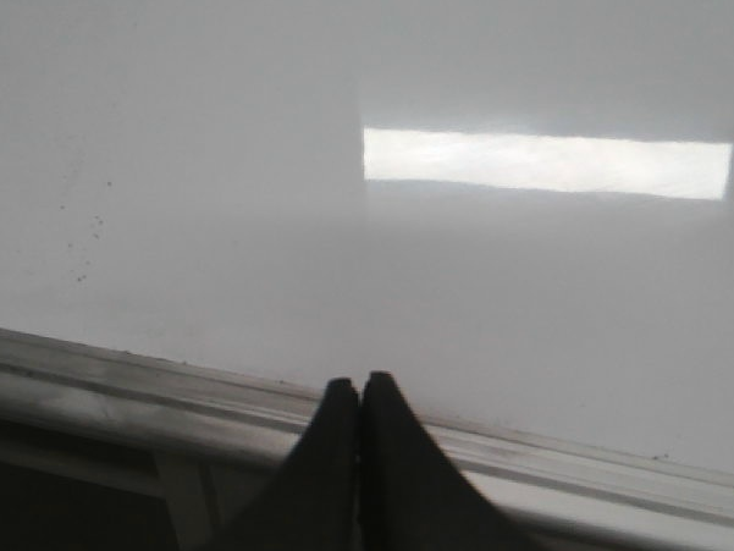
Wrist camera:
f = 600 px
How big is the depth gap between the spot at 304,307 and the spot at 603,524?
Something like 0.035 metres.
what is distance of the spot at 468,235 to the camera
Roughly 0.172 metres from the viewpoint.
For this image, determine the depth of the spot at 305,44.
Around 0.188 metres.
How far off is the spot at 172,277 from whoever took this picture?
Looks like 0.178 metres.
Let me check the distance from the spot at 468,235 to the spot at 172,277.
Estimated: 0.088 metres.
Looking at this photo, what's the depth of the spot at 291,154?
Close to 0.182 metres.
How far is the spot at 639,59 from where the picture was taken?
It's roughly 0.178 metres from the lens.
